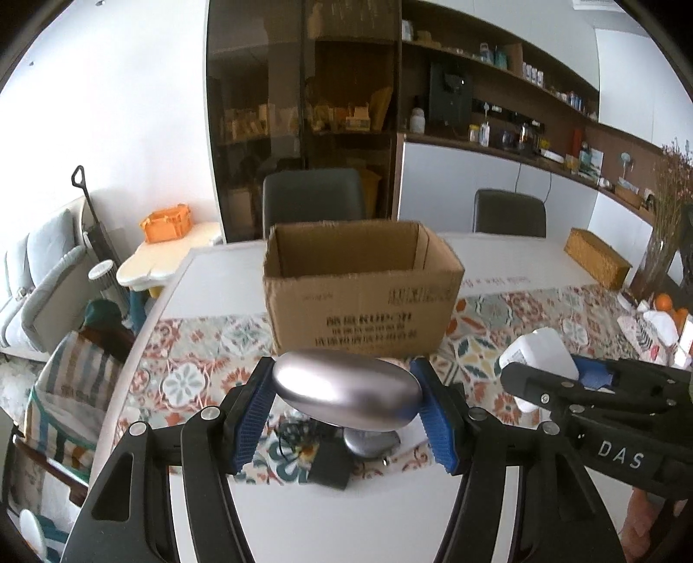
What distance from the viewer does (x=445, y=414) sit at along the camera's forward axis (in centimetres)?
8.0

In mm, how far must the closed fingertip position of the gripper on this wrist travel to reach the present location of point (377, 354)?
234

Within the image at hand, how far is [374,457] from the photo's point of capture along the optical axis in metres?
0.22

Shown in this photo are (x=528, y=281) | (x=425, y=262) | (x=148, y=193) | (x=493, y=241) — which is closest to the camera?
(x=425, y=262)

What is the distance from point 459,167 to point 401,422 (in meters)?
1.24

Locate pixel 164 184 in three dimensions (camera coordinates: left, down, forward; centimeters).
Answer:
(111.2, -68.2, 127.9)

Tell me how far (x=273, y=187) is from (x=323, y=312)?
760 millimetres

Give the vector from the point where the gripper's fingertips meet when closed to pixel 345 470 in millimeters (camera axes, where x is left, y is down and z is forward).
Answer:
(-2, 144, 96)

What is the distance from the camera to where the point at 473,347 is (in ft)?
1.29

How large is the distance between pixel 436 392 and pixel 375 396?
0.082 feet

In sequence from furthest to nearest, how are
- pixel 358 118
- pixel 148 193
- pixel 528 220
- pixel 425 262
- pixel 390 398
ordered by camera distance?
pixel 148 193
pixel 358 118
pixel 528 220
pixel 425 262
pixel 390 398

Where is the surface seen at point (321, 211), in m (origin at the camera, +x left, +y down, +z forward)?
(0.082, -0.308, 0.955)

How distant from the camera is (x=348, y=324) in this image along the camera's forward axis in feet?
1.04

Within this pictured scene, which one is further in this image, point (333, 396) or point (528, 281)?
point (528, 281)

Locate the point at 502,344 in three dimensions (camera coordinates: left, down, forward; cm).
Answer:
(-27.3, 8.6, 39.6)

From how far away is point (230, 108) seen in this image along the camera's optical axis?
901 mm

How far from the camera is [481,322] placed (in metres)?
0.44

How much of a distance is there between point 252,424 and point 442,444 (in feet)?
0.22

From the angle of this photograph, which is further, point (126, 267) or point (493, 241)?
point (126, 267)

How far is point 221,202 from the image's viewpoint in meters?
1.14

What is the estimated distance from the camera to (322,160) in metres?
1.17

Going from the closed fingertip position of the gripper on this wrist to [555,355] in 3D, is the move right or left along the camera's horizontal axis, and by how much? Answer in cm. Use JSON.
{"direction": "right", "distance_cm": 13.2}

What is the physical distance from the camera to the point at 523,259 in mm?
638

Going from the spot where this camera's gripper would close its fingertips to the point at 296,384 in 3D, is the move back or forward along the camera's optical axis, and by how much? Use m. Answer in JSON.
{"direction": "back", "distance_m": 0.034}

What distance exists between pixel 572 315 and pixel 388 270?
0.46 metres

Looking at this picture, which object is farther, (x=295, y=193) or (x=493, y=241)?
(x=295, y=193)

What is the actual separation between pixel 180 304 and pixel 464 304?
22.36 inches
